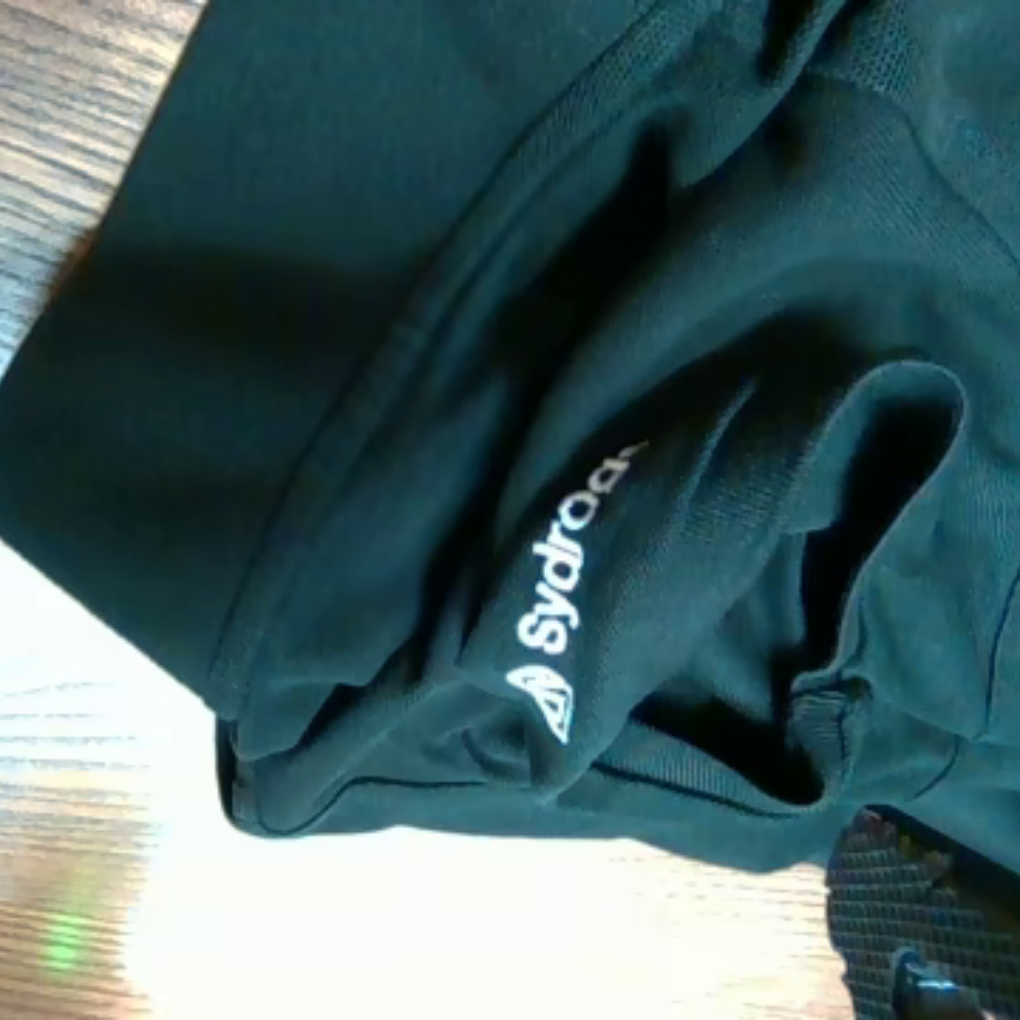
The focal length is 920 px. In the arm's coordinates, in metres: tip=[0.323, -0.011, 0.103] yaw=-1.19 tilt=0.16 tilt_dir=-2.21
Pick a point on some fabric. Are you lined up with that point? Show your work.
Fabric: at (647, 415)
Spot straight below the gripper: (362, 441)
Gap right in the picture ≈ 0.046 m
Gap up in the picture ≈ 0.011 m
Picture right, in the arm's axes = (cos(yaw), sin(yaw)) = (cos(-1.19), sin(-1.19)) = (0.372, -0.928)
Picture up, in the arm's axes = (-sin(yaw), cos(yaw)) = (0.928, 0.372)
Move = gap right × picture right + gap up × picture up = 0.046 × (0.372, -0.928) + 0.011 × (0.928, 0.372) = (0.027, -0.039) m
New position = tip + move = (0.323, -0.011) + (0.027, -0.039) = (0.350, -0.050) m
Length of the move = √(0.027² + (-0.039)²) = 0.047 m
Lined up (within 0.02 m)? 0.047 ≥ 0.02, so no
